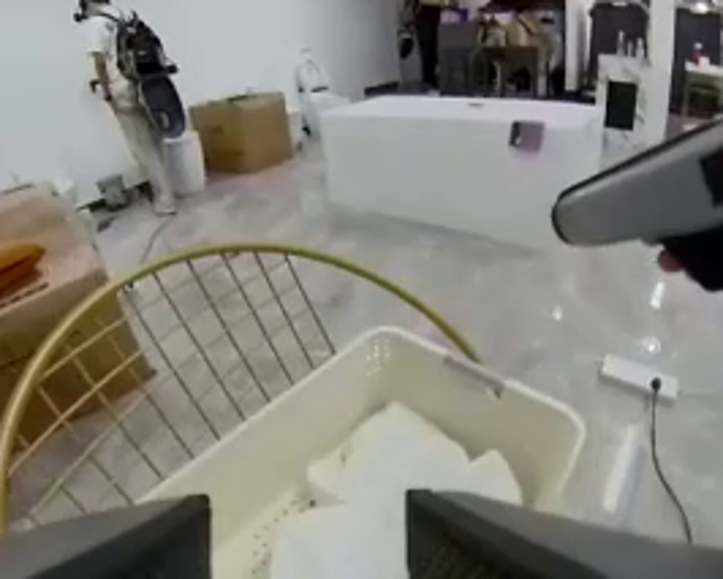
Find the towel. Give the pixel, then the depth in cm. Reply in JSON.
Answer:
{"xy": [414, 460], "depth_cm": 41.0}

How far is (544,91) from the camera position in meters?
3.609

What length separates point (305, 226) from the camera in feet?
7.367

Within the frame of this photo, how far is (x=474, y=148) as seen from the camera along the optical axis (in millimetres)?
1854

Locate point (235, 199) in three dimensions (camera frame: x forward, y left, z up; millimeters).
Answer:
(2788, 894, 651)

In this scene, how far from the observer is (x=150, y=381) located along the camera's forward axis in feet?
4.096

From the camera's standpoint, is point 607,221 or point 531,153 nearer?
point 607,221

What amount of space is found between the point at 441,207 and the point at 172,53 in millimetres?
2790

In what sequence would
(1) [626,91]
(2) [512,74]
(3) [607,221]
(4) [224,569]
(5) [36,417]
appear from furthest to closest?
1. (2) [512,74]
2. (1) [626,91]
3. (5) [36,417]
4. (4) [224,569]
5. (3) [607,221]

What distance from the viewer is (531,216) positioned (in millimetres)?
1843

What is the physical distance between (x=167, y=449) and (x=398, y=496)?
0.898 metres

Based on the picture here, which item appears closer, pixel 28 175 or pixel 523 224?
pixel 523 224

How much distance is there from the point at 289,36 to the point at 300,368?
13.024 feet

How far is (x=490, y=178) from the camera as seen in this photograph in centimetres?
187.8

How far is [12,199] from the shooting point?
1.176 m

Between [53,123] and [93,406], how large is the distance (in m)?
2.633

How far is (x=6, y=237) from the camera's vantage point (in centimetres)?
107.6

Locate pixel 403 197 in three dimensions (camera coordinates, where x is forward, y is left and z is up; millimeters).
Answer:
(2201, -233, 500)
